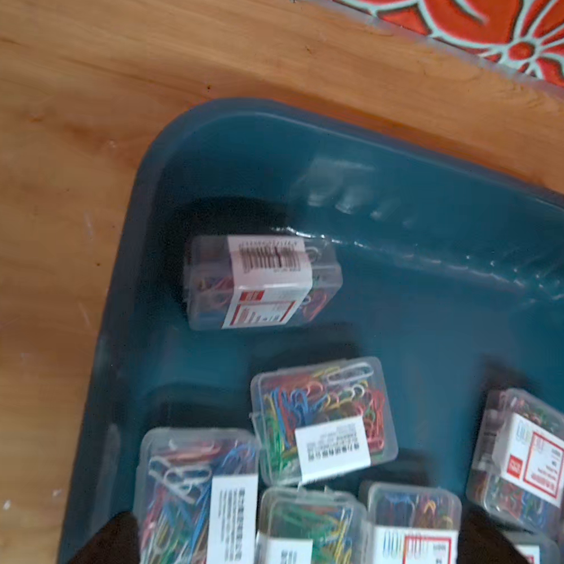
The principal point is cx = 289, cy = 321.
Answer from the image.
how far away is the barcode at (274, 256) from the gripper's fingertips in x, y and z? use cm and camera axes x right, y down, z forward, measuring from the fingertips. (-1.0, -7.5, 7.6)
